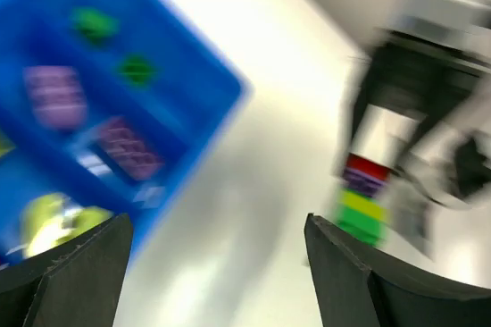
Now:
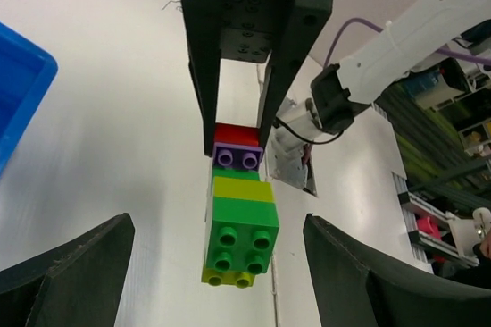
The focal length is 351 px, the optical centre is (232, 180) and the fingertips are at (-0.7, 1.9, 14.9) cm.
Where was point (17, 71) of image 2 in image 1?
[224, 90]
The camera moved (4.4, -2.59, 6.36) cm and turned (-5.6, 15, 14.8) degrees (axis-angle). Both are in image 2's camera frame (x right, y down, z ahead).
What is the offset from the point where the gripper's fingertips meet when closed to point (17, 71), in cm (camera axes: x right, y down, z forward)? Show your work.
Match in image 1: (224, 90)
Lens distortion: small
Without the rotation = (224, 90) rotated by (5.6, -15, -14.8) degrees = (99, 65)
Disparity in x = 99 - 17 = 82 px
Pixels from centre = 99 - 232 = -133 px
Depth = (focal length * move right - pixels from centre * move ahead) / disparity = (351 * 4.4 - (-133) * 6.36) / 82 = (1544.4 - (-845.88)) / 82 = 2390.28 / 82 = 29.1 cm
Right of the camera ~ -18.1 cm
Down from the camera ~ -9.1 cm
Offset = (right, down, depth) - fingertips = (-18.1, -9.1, 29.1) - (-0.7, 1.9, 14.9) = (-17.4, -11.0, 14.2) cm
Between the fingers? no
